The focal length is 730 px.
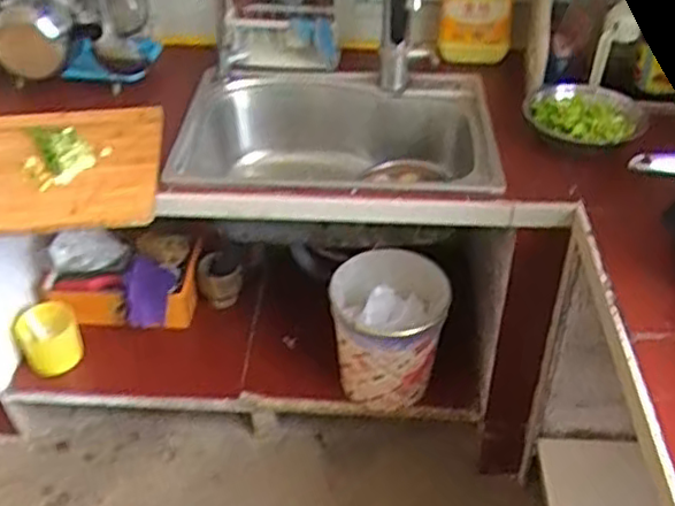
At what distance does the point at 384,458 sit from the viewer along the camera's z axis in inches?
66.20

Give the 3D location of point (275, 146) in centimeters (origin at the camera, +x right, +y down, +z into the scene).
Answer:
(-13.1, -22.5, 154.7)

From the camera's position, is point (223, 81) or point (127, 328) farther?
point (127, 328)

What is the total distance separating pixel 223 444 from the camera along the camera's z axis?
1.66 m

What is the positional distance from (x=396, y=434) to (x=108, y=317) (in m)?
0.71

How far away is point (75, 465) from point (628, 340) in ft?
4.12

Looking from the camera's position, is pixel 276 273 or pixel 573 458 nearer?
pixel 573 458

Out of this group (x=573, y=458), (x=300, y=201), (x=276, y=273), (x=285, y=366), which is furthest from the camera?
(x=285, y=366)

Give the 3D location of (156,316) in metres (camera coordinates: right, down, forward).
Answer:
(-0.418, 0.148, 1.698)

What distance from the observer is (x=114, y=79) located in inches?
56.09

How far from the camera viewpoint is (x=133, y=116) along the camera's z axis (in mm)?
1331

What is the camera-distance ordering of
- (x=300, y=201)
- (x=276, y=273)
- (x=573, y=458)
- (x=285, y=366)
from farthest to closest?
(x=285, y=366) > (x=276, y=273) > (x=573, y=458) > (x=300, y=201)

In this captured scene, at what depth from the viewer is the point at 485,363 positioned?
5.125 ft

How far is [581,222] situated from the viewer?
1.20 meters

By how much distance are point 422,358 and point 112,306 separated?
2.363 ft

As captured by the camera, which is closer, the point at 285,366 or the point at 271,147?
the point at 271,147

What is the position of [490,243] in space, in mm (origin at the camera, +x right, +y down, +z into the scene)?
(411, -26, 1971)

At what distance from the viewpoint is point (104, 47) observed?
1.38 m

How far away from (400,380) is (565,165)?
1.758 feet

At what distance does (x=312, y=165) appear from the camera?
1.56m

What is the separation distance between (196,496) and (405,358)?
1.893 feet

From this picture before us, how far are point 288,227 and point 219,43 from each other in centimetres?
47.1

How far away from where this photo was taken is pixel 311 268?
159.0 cm
